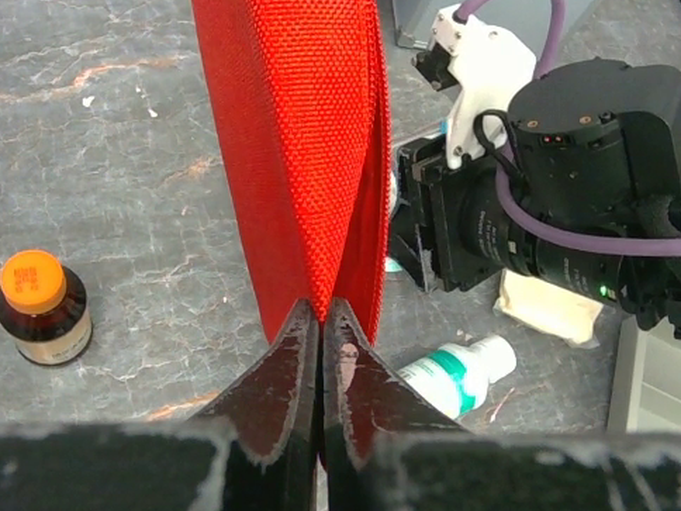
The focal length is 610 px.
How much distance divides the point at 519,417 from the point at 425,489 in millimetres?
445

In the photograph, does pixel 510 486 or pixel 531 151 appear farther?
pixel 531 151

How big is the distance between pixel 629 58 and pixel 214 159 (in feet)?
1.562

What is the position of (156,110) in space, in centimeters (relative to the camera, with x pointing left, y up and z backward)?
(14.1, 11.1, -46.0)

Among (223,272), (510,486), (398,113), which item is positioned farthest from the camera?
(398,113)

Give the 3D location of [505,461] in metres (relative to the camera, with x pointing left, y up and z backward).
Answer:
(-0.009, -0.011, -0.033)

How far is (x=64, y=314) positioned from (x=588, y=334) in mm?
374

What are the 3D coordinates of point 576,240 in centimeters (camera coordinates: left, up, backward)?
(-10.7, 0.7, -27.8)

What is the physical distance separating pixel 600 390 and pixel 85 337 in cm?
37.5

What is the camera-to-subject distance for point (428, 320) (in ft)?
1.492

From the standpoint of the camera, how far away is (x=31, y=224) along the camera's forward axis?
0.398 metres

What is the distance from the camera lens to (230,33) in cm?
13.6

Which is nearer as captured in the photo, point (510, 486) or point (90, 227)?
point (510, 486)

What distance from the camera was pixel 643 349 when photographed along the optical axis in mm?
459

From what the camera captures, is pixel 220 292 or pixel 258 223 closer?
pixel 258 223

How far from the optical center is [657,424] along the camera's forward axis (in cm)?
47.2

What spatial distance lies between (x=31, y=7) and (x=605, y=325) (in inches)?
20.66

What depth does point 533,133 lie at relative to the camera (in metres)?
0.252

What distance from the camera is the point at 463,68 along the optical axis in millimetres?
320

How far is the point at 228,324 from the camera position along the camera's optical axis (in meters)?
0.411

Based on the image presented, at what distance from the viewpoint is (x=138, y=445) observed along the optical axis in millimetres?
33

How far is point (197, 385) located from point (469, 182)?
0.211 metres

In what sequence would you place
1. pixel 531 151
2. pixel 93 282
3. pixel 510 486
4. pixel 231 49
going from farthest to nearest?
pixel 93 282 > pixel 531 151 > pixel 231 49 > pixel 510 486
